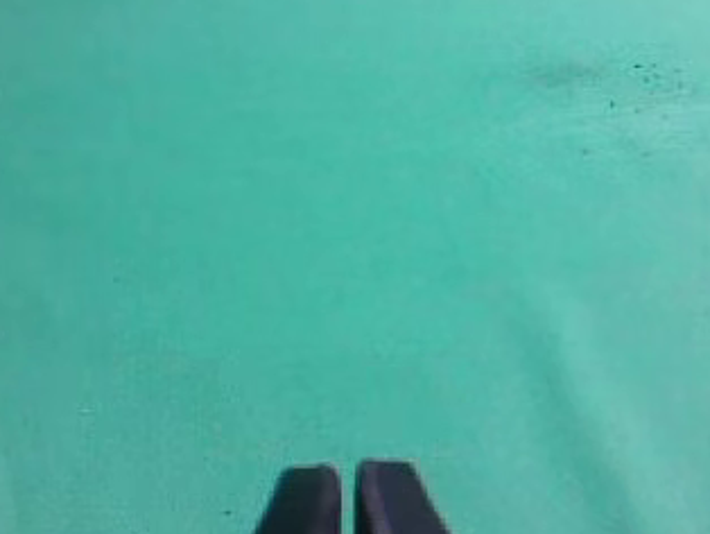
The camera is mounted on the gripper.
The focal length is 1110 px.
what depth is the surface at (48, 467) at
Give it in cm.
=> Close to 31.2 centimetres.
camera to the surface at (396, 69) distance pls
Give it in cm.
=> The camera is 44.9 centimetres from the surface at (396, 69).
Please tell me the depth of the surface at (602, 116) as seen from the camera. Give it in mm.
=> Depth: 412 millimetres.
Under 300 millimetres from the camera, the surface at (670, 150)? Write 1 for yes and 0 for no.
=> 0
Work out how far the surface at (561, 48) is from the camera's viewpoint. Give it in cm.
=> Looks like 45.0 centimetres.
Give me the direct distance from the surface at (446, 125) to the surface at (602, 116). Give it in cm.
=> That's roughly 5.7 centimetres.
